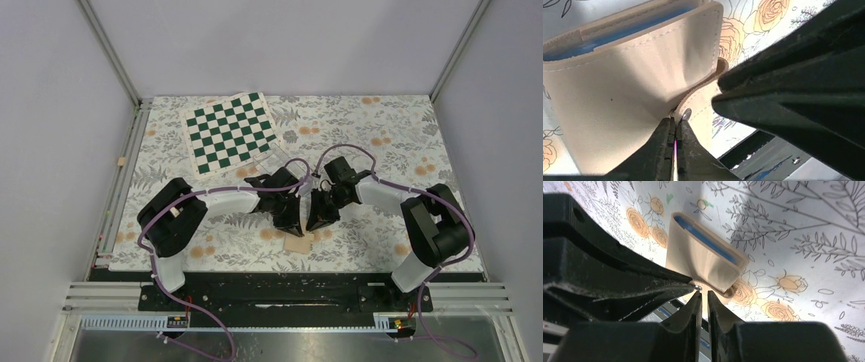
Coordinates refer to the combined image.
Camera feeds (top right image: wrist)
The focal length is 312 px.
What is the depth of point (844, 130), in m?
0.096
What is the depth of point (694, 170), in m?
0.084
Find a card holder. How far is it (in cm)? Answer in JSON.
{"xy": [624, 76], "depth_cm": 12.0}
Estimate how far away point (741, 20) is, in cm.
16.3
